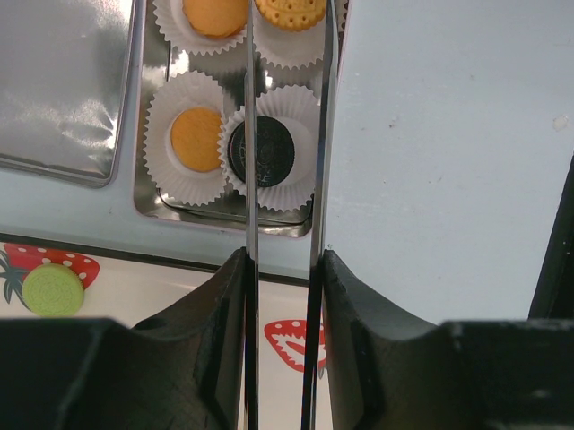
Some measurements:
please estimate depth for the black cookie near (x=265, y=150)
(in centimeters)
22.9 centimeters
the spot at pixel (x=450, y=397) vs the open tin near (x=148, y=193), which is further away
The open tin near (x=148, y=193)
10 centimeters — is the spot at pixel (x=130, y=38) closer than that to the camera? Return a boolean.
False
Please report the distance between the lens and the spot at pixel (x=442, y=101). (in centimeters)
24.7 centimeters
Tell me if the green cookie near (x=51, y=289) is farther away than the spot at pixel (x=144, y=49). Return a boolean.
True
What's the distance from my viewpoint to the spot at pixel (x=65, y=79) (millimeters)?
246 millimeters
